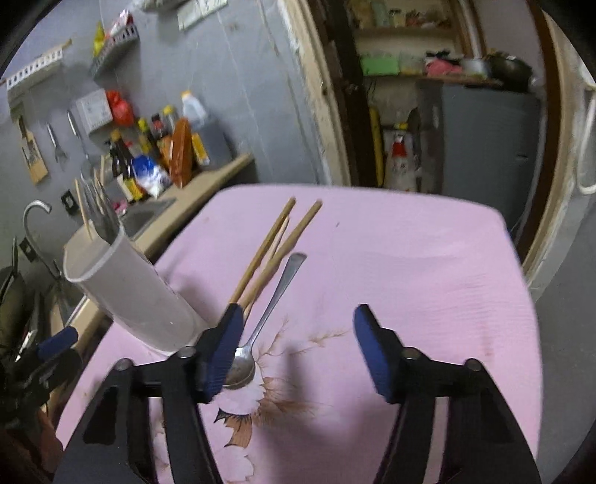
(1) The loose wooden chopsticks located at (274, 251) and the pink tablecloth located at (391, 261): which is further from the camera? Format: JSON
Solution: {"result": "loose wooden chopsticks"}
(2) What's the spatial distance between the loose wooden chopsticks located at (274, 251) and the spoon located at (282, 284) in cm? Format: JSON
Solution: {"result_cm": 4.8}
(3) Looking at this photo, what's the depth of the spoon located at (282, 284) in cm? Format: JSON
Solution: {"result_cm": 21.7}
(4) Does point (209, 62) lie farther from the camera than point (339, 403)? Format: JSON
Solution: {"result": true}
(5) Could you check which is nearer to the camera, point (415, 164) or point (381, 416)? Format: JSON
Solution: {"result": "point (381, 416)"}
(6) What is the depth value of point (242, 146) in cm? Format: JSON
Solution: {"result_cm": 60.2}
